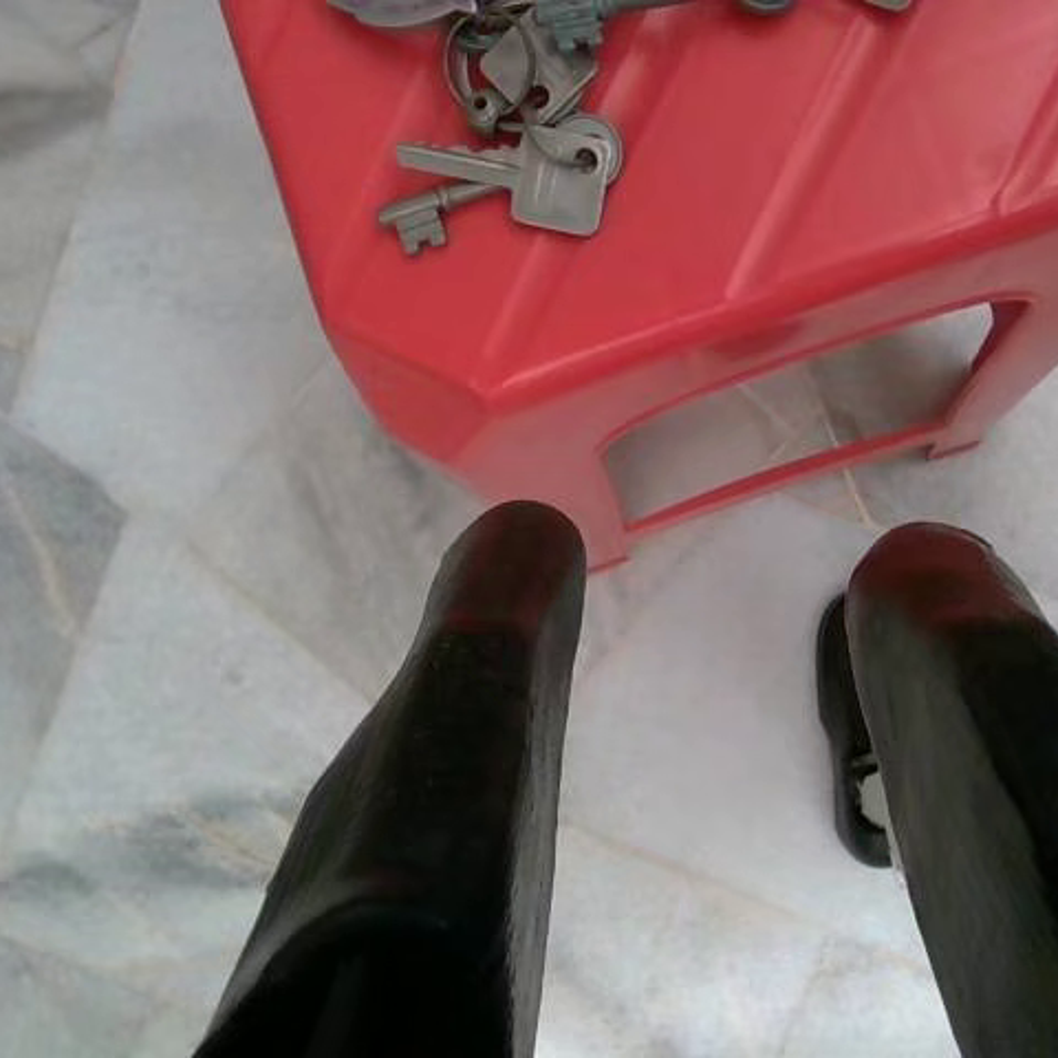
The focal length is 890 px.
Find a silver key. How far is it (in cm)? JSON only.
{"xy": [552, 170], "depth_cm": 21.3}
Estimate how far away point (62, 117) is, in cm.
71.6
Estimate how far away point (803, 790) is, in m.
0.634
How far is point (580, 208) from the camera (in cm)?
21.6
